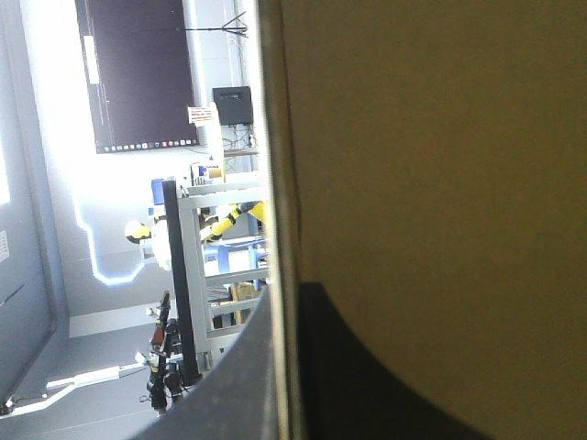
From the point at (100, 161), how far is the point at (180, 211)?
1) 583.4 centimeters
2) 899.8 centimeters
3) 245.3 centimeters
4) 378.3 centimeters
4) 378.3 centimeters
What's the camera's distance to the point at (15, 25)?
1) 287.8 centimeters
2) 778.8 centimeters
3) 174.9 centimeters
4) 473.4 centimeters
4) 473.4 centimeters
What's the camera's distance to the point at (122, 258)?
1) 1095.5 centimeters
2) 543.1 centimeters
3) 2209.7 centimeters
2) 543.1 centimeters
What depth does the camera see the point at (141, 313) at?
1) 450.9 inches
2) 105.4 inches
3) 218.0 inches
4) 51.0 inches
3) 218.0 inches
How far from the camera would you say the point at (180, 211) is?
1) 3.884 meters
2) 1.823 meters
2) 1.823 meters
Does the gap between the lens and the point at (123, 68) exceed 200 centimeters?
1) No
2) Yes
2) Yes
